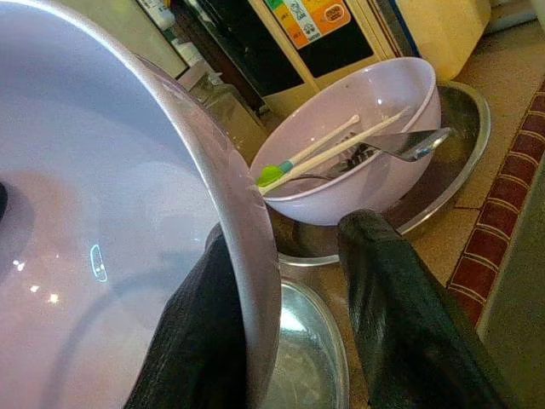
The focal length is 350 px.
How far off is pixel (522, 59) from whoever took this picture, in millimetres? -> 271 millimetres, roughly.
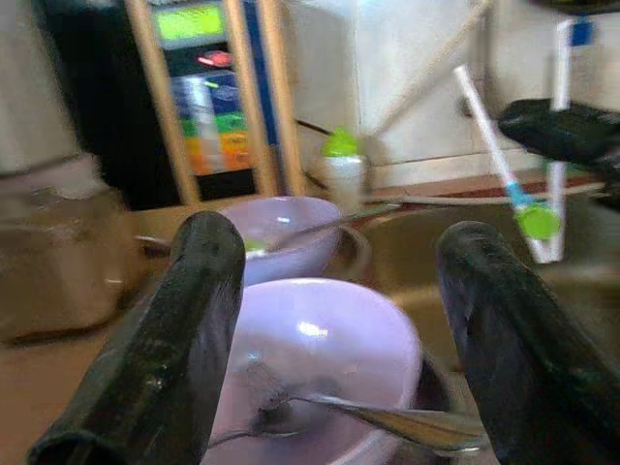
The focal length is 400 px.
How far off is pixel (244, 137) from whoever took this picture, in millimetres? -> 419 millimetres, roughly.
